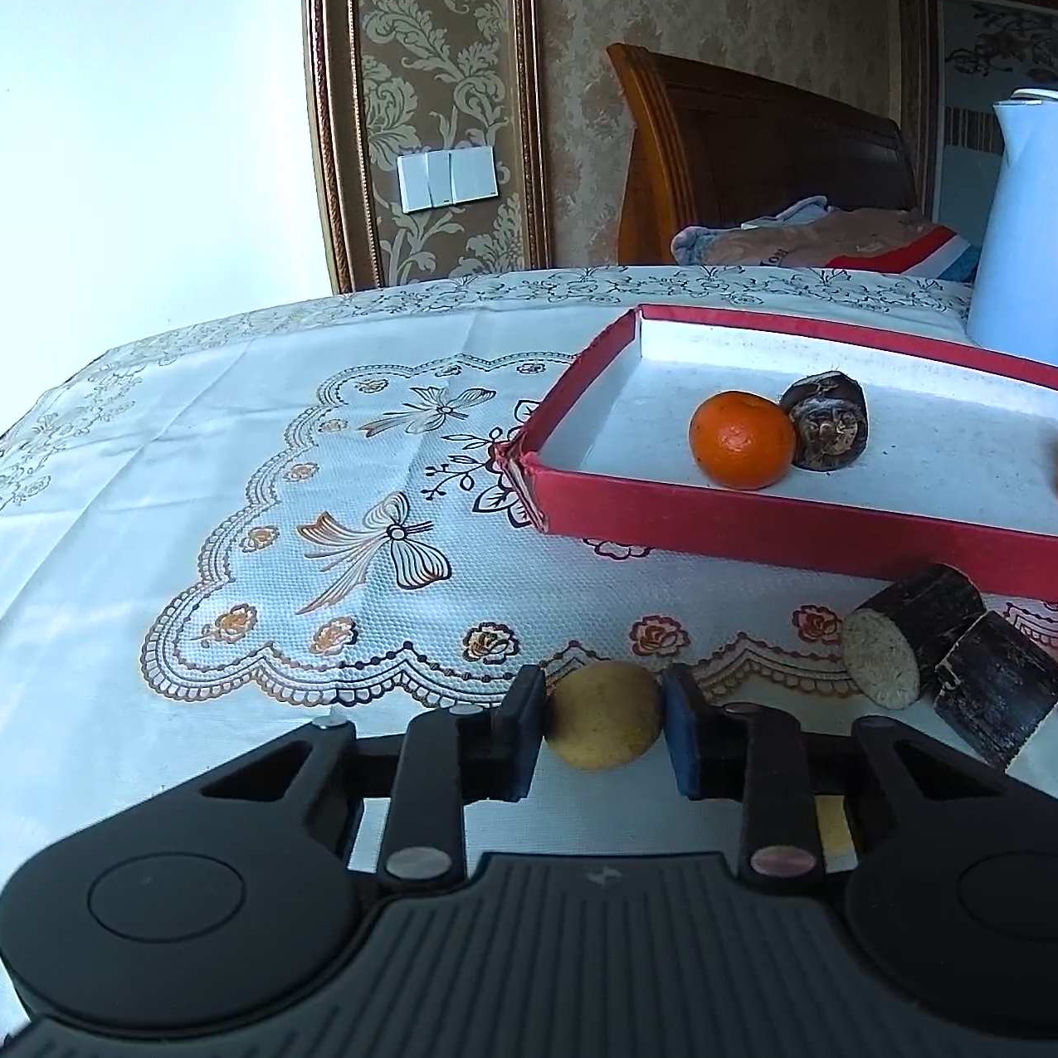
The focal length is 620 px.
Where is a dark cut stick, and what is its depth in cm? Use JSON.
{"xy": [901, 632], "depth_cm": 14.9}
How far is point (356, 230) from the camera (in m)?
0.758
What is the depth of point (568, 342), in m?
0.411
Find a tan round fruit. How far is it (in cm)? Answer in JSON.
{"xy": [602, 719], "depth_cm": 13.5}
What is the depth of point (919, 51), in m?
2.038
